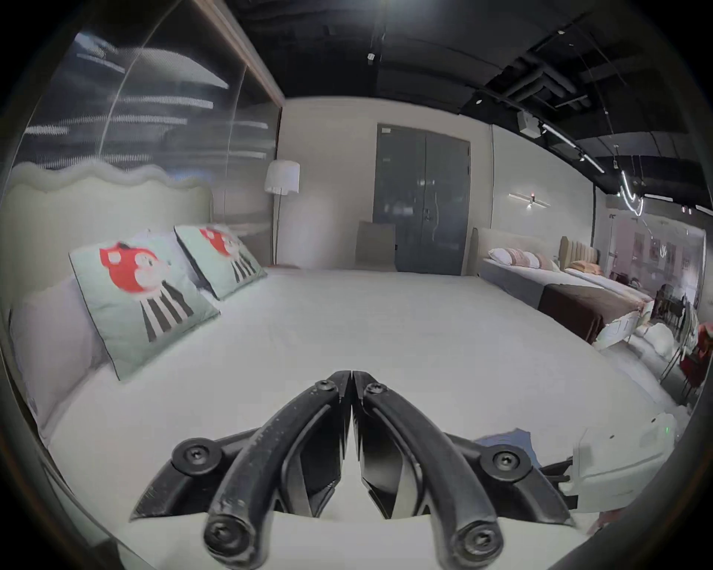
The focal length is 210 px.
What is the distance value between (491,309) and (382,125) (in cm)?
285.0

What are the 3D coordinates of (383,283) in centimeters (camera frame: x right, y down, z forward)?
(13.8, -0.5, 111.3)

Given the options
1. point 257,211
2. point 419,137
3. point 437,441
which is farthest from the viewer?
point 419,137

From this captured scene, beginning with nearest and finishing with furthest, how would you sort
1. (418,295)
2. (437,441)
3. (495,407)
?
(437,441), (495,407), (418,295)

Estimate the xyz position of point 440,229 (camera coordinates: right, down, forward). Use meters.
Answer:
(1.228, -0.807, 2.874)

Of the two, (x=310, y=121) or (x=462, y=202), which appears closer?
(x=310, y=121)

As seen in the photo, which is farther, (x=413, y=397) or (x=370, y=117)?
(x=370, y=117)

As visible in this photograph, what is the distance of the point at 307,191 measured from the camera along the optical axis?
8.562 feet

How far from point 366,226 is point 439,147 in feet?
6.162

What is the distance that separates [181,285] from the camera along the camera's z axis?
0.501m

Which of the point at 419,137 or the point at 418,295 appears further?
the point at 419,137

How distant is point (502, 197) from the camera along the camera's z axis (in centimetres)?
269.6

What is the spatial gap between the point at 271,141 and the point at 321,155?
72.2 cm

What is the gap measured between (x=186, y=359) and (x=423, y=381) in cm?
55.5

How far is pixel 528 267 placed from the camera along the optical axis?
2.370m

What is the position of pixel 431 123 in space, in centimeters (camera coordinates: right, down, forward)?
(109.5, -237.7, 240.3)

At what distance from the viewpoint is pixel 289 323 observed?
0.627m

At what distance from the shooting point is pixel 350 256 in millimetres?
2893

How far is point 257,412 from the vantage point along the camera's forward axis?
296mm

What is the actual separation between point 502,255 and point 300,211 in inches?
111.16

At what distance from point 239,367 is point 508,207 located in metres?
3.893

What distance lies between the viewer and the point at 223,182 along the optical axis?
142.3cm

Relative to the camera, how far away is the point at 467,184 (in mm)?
2681
